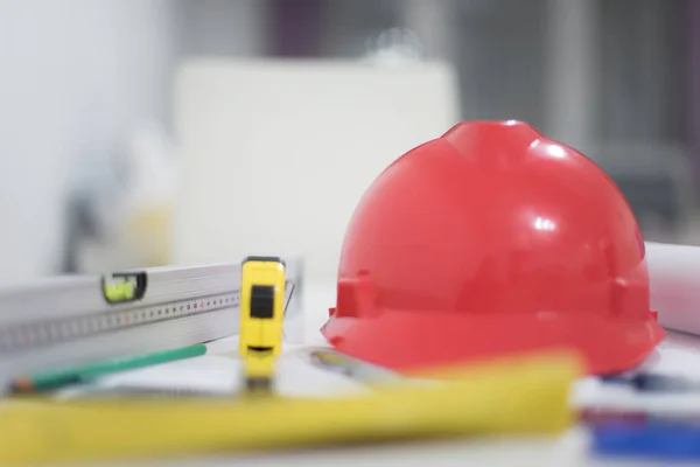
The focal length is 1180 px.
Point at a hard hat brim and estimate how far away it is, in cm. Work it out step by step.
Position in the image: (491, 337)
Edge pixels: (323, 335), (662, 337)
Apparent size = √((662 − 323)² + (337 − 335)²) = 339 px
Real size ≈ 24.5 cm
Distance = focal length × real size / apparent size = 1180 × 24.5 / 339 = 85.3 cm
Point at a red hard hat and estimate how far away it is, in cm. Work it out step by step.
Position in the image: (492, 257)
Edge pixels: (341, 257), (644, 257)
Apparent size = 644 − 341 = 303 px
Real size ≈ 22.3 cm
Distance = focal length × real size / apparent size = 1180 × 22.3 / 303 = 86.8 cm
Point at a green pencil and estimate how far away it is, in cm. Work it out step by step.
Position in the image: (100, 369)
Edge pixels: (12, 388), (205, 348)
Apparent size = √((205 − 12)² + (388 − 348)²) = 197 px
Real size ≈ 13.0 cm
Distance = focal length × real size / apparent size = 1180 × 13.0 / 197 = 77.9 cm
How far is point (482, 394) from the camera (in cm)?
68.0
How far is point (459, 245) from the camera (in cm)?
85.8
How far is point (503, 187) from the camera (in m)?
0.87
